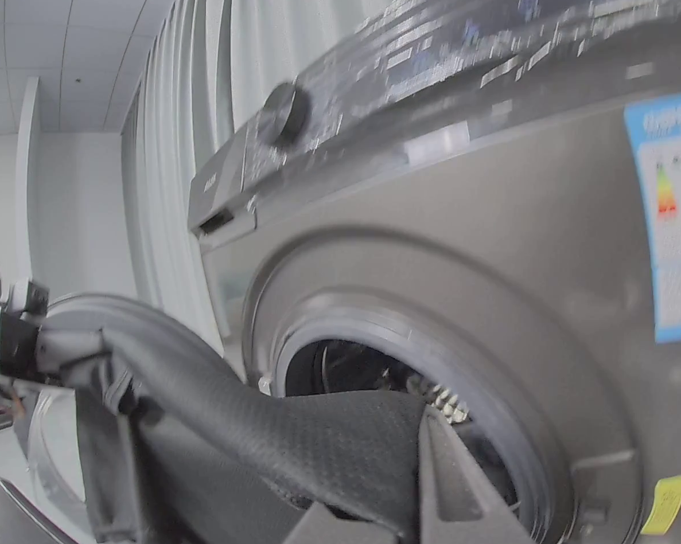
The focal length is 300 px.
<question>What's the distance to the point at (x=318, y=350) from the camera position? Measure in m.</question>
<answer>Looks like 0.376 metres.</answer>
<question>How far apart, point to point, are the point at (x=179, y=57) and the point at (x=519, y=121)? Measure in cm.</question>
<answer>About 200.4 centimetres.</answer>
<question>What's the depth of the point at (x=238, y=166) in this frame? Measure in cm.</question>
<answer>About 31.3 centimetres.</answer>
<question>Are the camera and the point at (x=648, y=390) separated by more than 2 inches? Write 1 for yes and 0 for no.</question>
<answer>1</answer>
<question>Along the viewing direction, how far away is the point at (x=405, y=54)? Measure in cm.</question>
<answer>Maybe 15.1 centimetres.</answer>
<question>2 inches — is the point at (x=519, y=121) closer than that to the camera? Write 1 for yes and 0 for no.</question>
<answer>0</answer>
